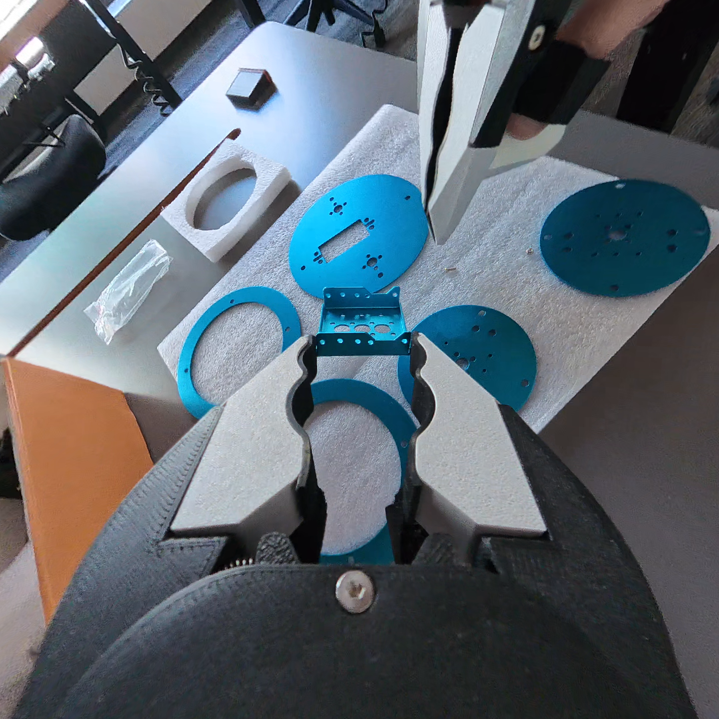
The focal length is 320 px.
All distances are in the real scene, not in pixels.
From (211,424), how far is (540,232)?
0.220 meters

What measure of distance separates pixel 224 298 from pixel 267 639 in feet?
0.930

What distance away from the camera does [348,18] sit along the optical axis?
1740 mm

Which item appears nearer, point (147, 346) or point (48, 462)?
point (48, 462)

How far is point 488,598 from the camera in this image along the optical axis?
0.048 m

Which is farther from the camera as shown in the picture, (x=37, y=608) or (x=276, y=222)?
(x=276, y=222)

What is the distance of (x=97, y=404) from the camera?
259 mm

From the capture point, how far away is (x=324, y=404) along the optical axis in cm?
21.9

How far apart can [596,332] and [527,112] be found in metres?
0.114

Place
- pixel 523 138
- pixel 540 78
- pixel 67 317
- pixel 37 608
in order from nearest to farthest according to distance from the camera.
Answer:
1. pixel 540 78
2. pixel 523 138
3. pixel 37 608
4. pixel 67 317

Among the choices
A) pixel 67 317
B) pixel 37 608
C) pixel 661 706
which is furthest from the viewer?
pixel 67 317

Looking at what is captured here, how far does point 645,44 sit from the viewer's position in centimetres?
47.3

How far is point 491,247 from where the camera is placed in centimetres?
21.5

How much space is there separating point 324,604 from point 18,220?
70.44 inches

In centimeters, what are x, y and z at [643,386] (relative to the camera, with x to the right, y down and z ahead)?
(14.5, 1.4, 16.1)

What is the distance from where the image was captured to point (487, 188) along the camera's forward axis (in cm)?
23.2

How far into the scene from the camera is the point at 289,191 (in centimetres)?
31.9

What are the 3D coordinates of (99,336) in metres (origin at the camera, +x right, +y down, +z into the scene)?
(-0.264, -0.023, 0.335)

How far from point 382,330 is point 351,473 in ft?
0.291

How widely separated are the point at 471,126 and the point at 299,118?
0.961ft

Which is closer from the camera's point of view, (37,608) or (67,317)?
(37,608)

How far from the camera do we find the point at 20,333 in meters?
0.411

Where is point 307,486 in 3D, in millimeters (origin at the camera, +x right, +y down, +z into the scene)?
(-12, 29, 73)
